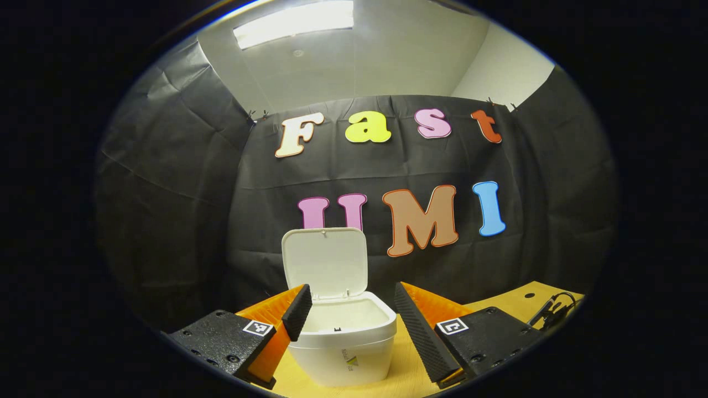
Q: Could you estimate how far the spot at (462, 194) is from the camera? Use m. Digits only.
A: 0.665
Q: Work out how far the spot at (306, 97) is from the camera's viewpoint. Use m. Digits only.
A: 1.734
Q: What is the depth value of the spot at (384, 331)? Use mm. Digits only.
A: 203
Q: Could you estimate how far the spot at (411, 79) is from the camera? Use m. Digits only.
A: 1.479
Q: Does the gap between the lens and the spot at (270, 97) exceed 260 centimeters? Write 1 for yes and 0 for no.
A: 0
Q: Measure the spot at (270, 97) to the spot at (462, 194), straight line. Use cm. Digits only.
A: 224.6
